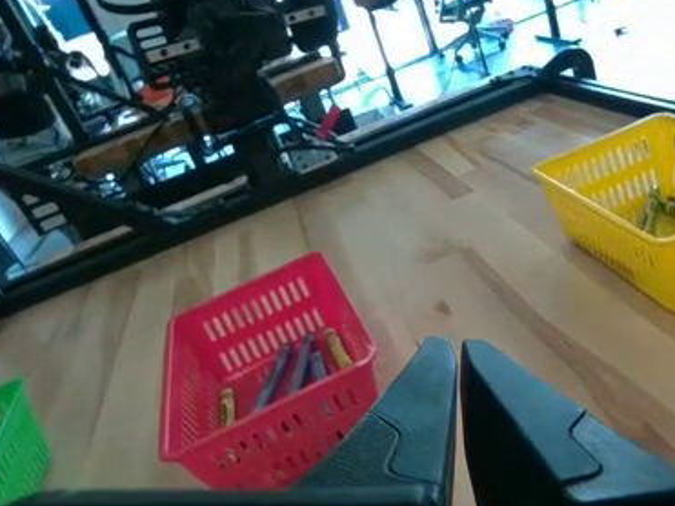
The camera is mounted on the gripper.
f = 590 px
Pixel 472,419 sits 9.0 cm from the camera.
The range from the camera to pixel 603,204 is 40.8 cm.
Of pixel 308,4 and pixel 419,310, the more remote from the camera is pixel 308,4.
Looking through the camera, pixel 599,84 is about 64.4 cm away.
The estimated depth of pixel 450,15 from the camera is 411.1 cm.
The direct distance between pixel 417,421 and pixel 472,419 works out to 2.3 cm.
